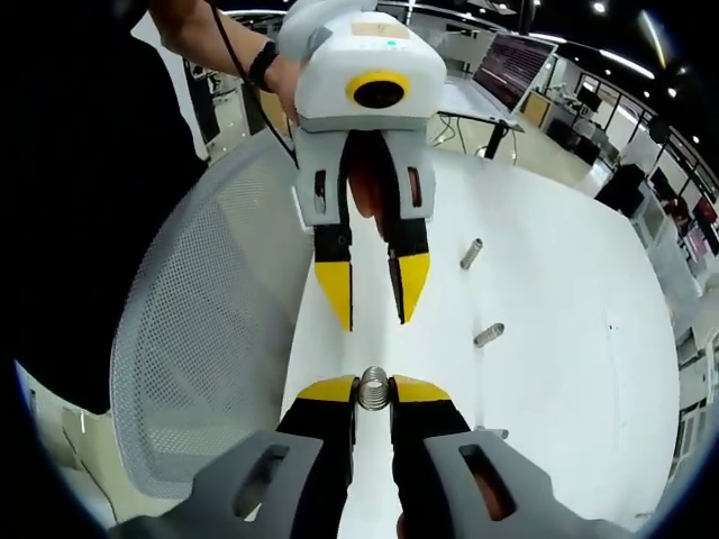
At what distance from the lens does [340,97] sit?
85 millimetres

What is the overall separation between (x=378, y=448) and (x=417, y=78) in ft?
0.994

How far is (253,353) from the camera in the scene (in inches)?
11.21

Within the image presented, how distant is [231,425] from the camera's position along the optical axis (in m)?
0.207

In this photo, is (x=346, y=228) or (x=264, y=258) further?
(x=264, y=258)

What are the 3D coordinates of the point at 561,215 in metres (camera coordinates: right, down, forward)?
(0.489, -0.152, 0.446)

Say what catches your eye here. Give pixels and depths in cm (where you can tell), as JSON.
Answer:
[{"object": "mesh chair", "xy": [214, 303]}, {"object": "spring", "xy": [373, 389], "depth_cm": 11.1}]

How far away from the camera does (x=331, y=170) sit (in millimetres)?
128

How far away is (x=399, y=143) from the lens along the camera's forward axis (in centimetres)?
12.7

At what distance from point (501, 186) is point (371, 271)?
0.396m

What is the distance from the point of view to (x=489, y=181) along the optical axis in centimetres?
47.8

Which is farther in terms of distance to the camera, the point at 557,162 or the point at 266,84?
the point at 557,162

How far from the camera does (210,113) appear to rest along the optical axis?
1.844 m

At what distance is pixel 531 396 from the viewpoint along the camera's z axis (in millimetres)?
234

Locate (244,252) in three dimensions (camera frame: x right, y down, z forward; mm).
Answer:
(-156, -29, 269)

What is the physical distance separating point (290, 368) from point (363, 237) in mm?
215

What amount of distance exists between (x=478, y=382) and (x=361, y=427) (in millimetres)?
149

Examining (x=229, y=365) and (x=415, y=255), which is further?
(x=229, y=365)
